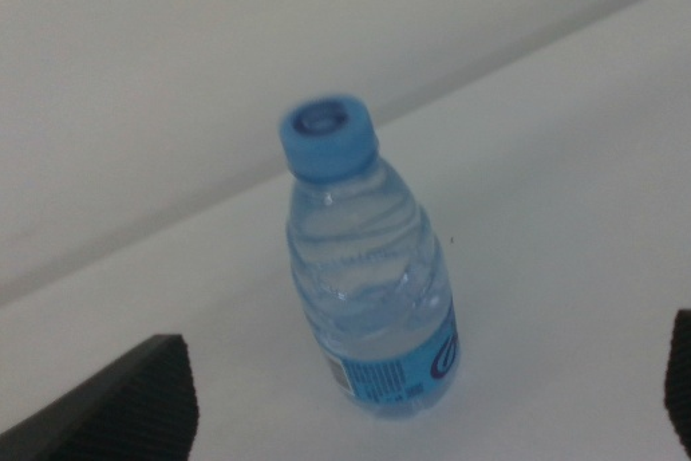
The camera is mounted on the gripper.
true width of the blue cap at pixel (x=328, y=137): 1.1 in
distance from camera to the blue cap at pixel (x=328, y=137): 7.3 in
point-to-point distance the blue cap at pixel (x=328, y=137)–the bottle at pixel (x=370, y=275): 2.2 in
